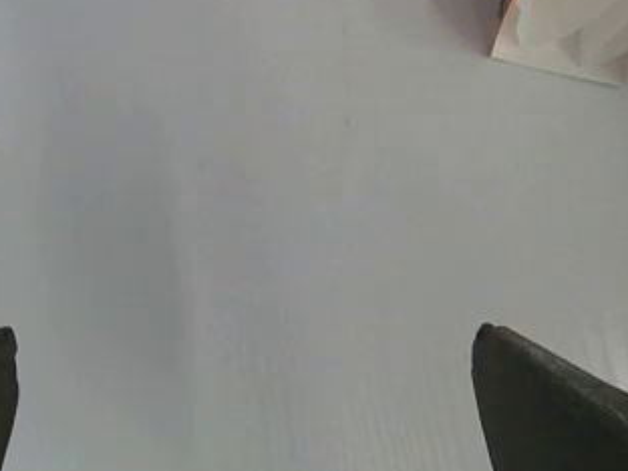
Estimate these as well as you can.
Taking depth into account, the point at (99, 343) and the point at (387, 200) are 5.1 in apart.
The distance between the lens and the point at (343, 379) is 12.2 in.
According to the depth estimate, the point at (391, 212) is 12.5 in from the camera.
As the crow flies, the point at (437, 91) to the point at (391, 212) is 2.1 in.
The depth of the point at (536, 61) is 12.7 in.
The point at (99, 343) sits 12.2 in from the camera.
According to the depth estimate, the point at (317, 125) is 12.6 in from the camera.
